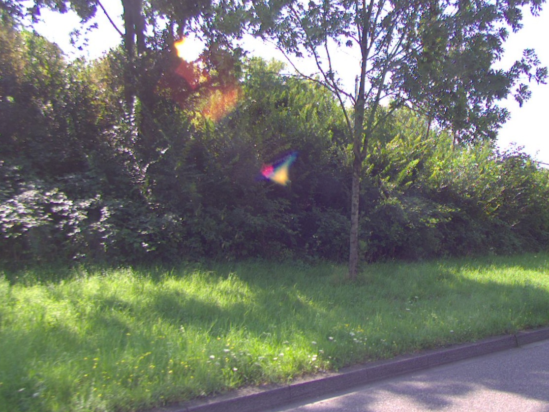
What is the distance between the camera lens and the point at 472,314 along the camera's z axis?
7.46 metres

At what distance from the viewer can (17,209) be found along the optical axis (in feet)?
31.6

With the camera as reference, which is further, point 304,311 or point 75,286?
point 75,286

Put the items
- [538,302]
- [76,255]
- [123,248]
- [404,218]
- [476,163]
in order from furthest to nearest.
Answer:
[476,163]
[404,218]
[123,248]
[76,255]
[538,302]

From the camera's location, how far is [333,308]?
25.7 feet

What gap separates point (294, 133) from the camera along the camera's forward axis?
15060 mm

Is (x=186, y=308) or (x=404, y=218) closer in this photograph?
(x=186, y=308)

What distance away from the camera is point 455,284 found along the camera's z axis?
10.9 m

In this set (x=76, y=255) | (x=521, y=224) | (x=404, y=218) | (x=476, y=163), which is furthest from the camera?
(x=521, y=224)

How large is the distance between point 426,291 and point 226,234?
510 centimetres

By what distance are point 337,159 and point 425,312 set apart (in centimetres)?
872

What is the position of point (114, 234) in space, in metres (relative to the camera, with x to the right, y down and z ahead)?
(-3.29, 0.58, 10.44)

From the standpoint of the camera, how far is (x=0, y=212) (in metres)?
9.55

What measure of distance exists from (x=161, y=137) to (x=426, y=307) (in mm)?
7658

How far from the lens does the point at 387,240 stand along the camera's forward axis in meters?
14.0

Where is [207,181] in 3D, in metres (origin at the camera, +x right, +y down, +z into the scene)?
(-1.69, -0.60, 12.86)

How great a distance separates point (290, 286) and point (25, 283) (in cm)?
456

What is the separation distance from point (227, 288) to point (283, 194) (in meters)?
6.30

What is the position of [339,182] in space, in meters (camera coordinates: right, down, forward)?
(2.09, -0.72, 15.47)

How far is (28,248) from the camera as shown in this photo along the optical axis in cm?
986

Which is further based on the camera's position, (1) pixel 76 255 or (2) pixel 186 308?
(1) pixel 76 255

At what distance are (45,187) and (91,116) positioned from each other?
2.93 m

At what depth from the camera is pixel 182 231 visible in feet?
38.0
